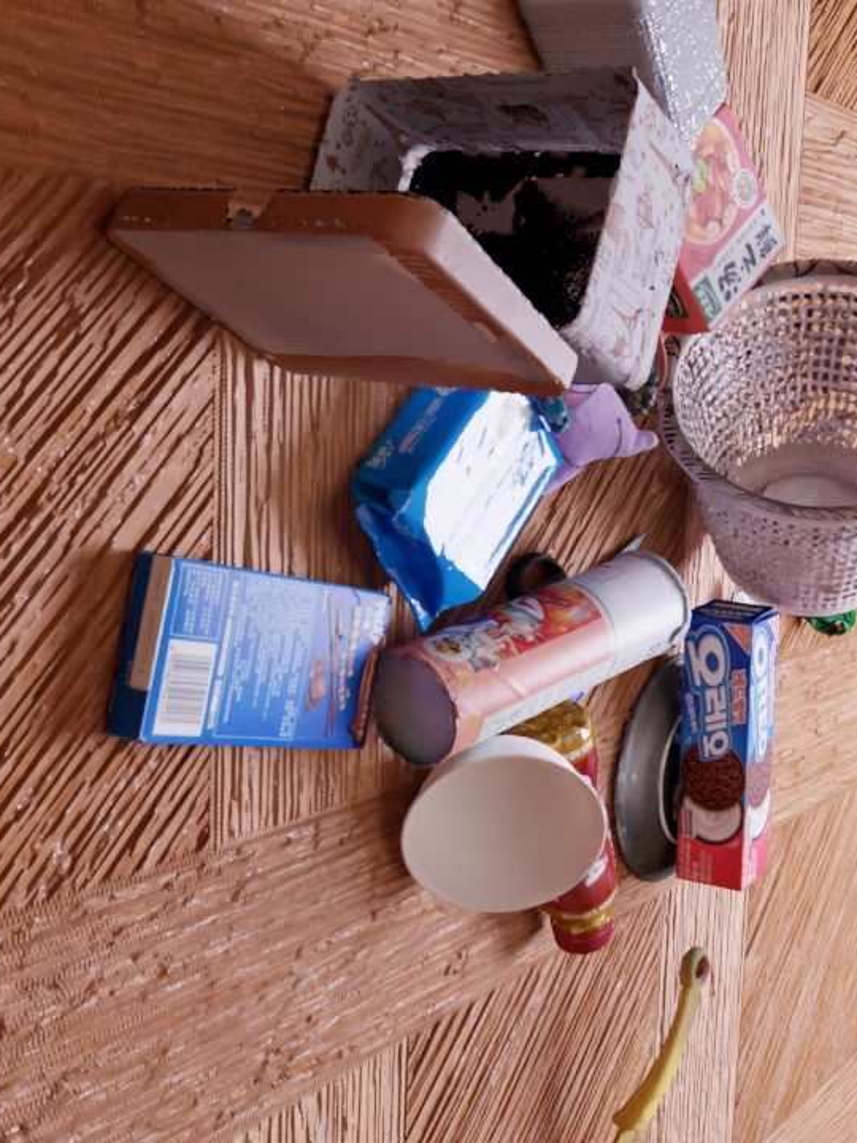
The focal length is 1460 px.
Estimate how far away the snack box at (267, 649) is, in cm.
71.2
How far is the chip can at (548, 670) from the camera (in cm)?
86.0
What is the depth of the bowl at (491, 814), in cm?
85.8
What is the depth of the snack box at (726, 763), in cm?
107.8
